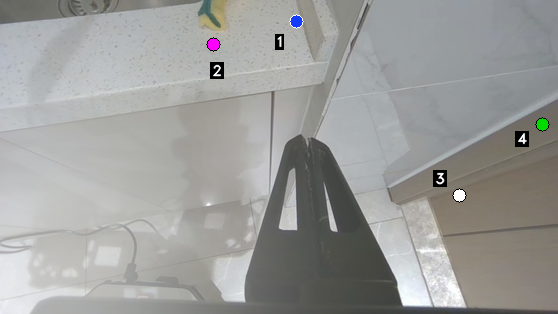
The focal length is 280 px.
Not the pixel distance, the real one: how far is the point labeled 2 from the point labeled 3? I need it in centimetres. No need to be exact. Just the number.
81
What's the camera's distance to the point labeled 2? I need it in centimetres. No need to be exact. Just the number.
30
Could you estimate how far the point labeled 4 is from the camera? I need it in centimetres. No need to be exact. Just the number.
49
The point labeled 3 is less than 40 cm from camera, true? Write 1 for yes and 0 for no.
0
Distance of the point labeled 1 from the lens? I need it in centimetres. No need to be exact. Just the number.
31
